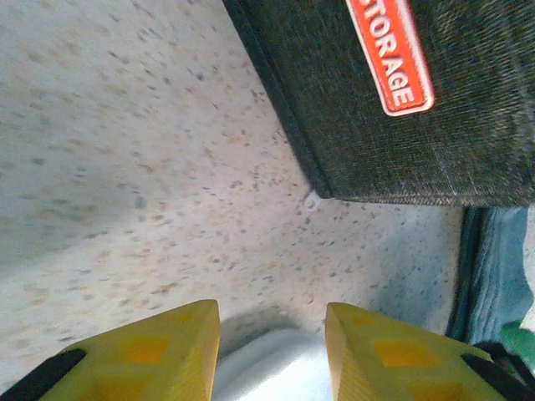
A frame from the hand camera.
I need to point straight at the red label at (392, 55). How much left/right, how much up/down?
1.5 inches right, 2.6 inches up

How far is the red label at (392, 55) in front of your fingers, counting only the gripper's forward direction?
1.7 inches

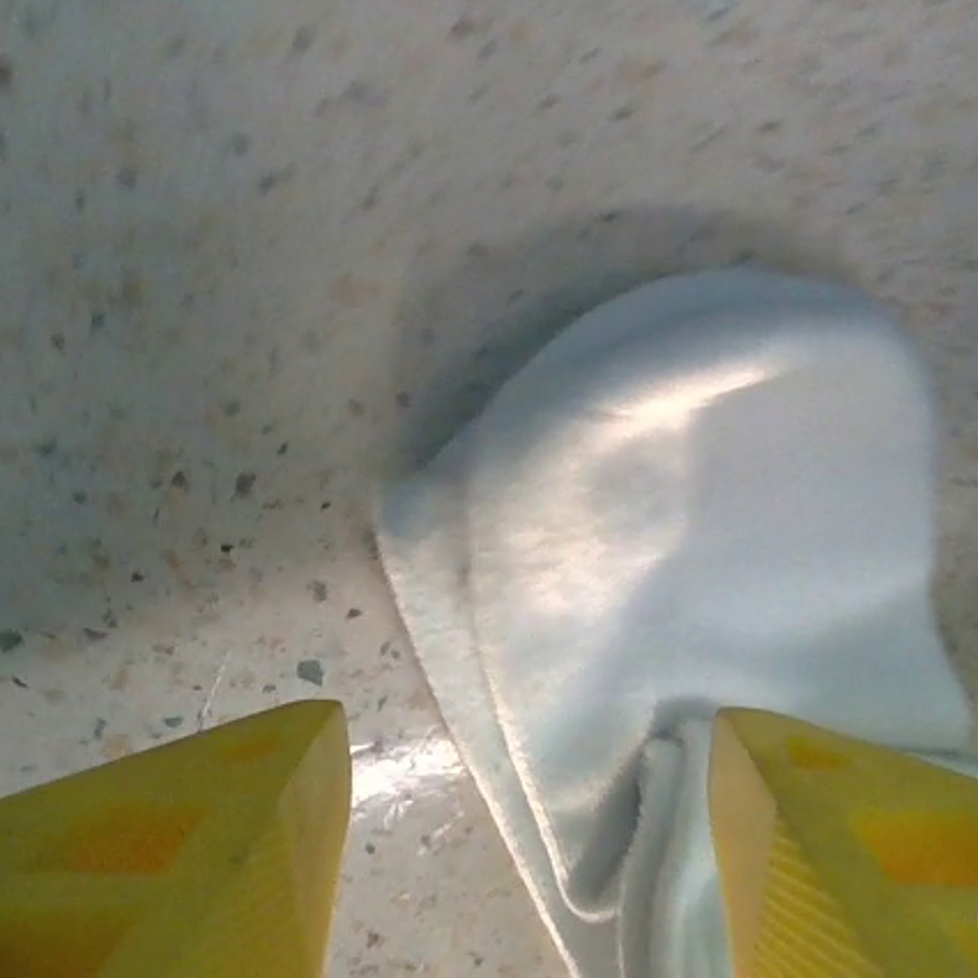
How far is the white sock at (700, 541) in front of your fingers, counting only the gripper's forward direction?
1.8 inches

